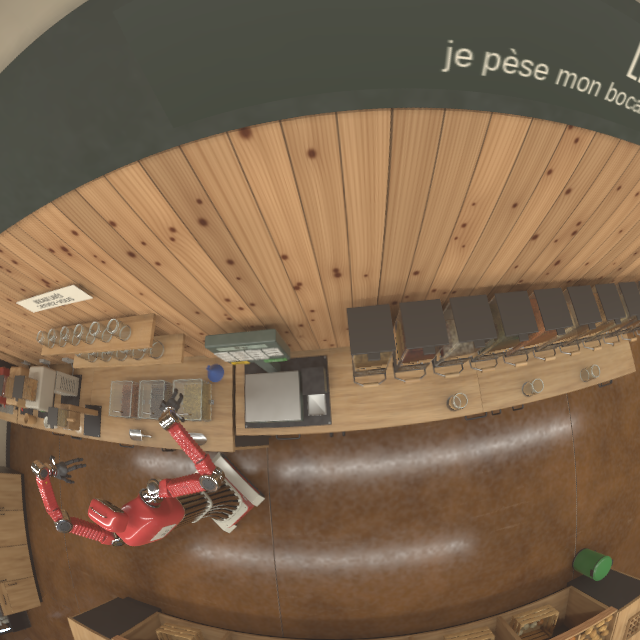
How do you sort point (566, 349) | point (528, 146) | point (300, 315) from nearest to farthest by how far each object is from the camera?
1. point (528, 146)
2. point (300, 315)
3. point (566, 349)

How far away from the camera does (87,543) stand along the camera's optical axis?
2.131 metres

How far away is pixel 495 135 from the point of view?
0.484 metres

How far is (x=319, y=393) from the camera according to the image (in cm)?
158.6

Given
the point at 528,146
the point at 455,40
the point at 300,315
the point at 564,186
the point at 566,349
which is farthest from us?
the point at 566,349

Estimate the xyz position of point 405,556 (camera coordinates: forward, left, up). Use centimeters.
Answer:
(193.2, -69.7, -192.8)

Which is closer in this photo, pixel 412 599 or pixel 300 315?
pixel 300 315

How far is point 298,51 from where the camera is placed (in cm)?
31.8

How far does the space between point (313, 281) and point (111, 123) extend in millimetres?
780

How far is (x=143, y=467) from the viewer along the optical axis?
244.4 cm

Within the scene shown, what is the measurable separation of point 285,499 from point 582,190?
267.6 centimetres

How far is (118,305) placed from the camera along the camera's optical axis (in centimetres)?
112.6

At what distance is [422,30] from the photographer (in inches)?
10.97

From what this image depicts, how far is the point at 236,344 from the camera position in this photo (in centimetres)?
122.4

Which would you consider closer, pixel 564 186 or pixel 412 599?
pixel 564 186

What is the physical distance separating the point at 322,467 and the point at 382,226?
2.109 m

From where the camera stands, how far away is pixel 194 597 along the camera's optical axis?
190.5 centimetres

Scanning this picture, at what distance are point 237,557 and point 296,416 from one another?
5.703ft

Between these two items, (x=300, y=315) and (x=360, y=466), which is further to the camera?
(x=360, y=466)

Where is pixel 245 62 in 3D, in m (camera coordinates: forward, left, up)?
(0.326, 0.107, 0.370)

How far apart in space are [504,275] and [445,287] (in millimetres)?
251

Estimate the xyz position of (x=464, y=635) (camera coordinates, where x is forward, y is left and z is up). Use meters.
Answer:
(1.399, -1.219, -2.661)

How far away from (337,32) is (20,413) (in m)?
3.556
